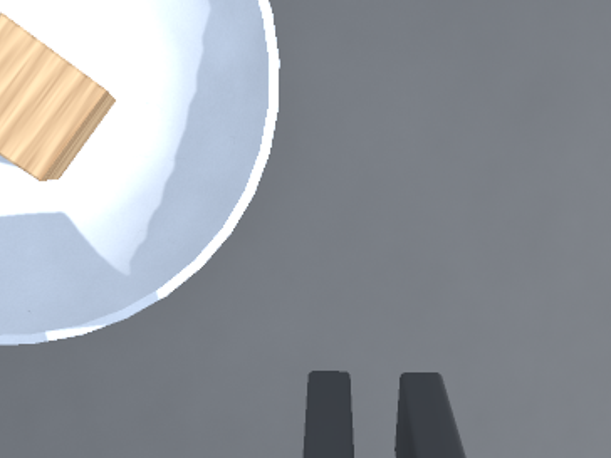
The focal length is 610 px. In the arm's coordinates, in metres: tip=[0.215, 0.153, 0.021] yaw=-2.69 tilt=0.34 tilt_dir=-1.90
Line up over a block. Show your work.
Block: pixel (24, 101)
Where the gripper would land: (280, 295)
Offset right in the picture: about -0.080 m
Offset up in the picture: about 0.068 m
Picture right, in the arm's axes = (cos(yaw), sin(yaw)) = (cos(-2.69), sin(-2.69)) = (-0.900, -0.436)
Picture up, in the arm's axes = (-sin(yaw), cos(yaw)) = (0.436, -0.900)
Move = offset right * picture right + offset up * picture up = -0.080 * (-0.900, -0.436) + 0.068 * (0.436, -0.900) = (0.102, -0.026) m
Goal = tip + move = (0.215, 0.153) + (0.102, -0.026) = (0.317, 0.127) m
Length of the move = sqrt(0.102^2 + (-0.026)^2) = 0.105 m
Lined up already (within 0.02 m)? 0.105 >= 0.02, so no
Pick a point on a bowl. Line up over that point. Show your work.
Bowl: pixel (126, 178)
Where the gripper would land: (280, 295)
Offset right in the picture: about -0.056 m
Offset up in the picture: about 0.046 m
Picture right, in the arm's axes = (cos(yaw), sin(yaw)) = (cos(-2.69), sin(-2.69)) = (-0.900, -0.436)
Picture up, in the arm's axes = (-sin(yaw), cos(yaw)) = (0.436, -0.900)
Move = offset right * picture right + offset up * picture up = -0.056 * (-0.900, -0.436) + 0.046 * (0.436, -0.900) = (0.070, -0.017) m
Goal = tip + move = (0.215, 0.153) + (0.070, -0.017) = (0.285, 0.136) m
Length of the move = sqrt(0.070^2 + (-0.017)^2) = 0.072 m
Lined up already (within 0.02 m)? 0.072 >= 0.02, so no
